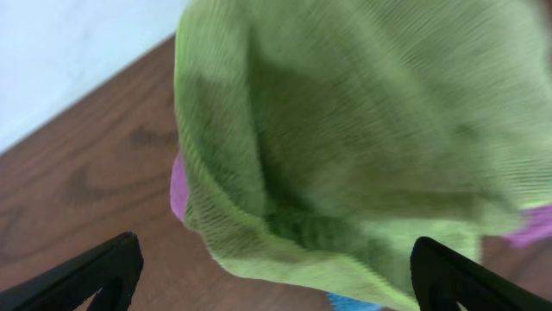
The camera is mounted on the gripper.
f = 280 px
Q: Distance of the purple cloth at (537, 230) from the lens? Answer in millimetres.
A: around 134 millimetres
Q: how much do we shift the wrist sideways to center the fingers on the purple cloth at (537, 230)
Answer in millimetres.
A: 127 millimetres right
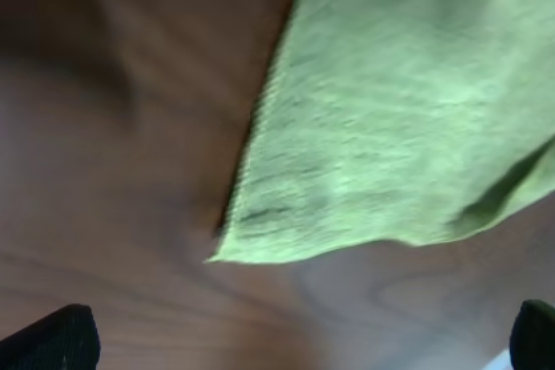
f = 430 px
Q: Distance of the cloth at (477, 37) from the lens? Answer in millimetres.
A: around 175 millimetres
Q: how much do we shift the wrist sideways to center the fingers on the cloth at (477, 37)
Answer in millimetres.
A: 74 millimetres right
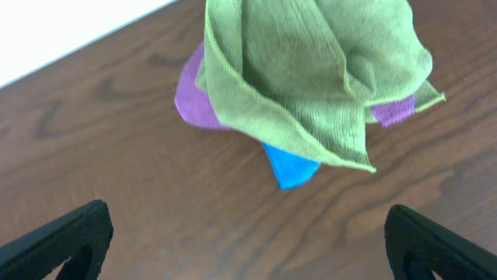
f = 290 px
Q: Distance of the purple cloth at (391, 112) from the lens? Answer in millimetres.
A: around 237 millimetres
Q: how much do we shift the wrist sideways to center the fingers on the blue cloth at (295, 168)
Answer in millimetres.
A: 49 millimetres right
